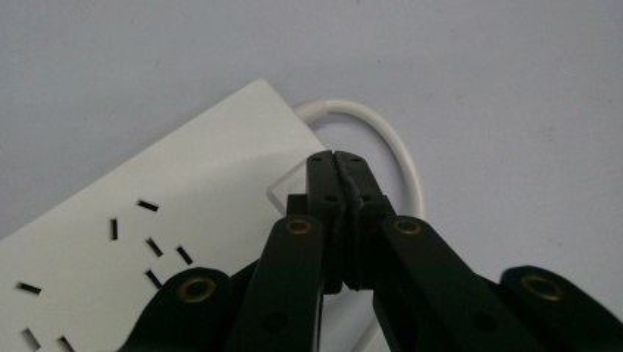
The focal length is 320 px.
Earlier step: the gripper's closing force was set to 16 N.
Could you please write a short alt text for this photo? A black two-jaw gripper reaches over a white power strip with a white cable on a pale surface.
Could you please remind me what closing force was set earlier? The closing force was set to 16 N.
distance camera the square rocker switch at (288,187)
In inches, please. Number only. 5.0
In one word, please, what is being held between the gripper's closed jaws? Nothing
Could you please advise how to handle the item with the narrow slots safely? Keep it dry, don't push anything metal into the slots, and avoid pulling on its cable.
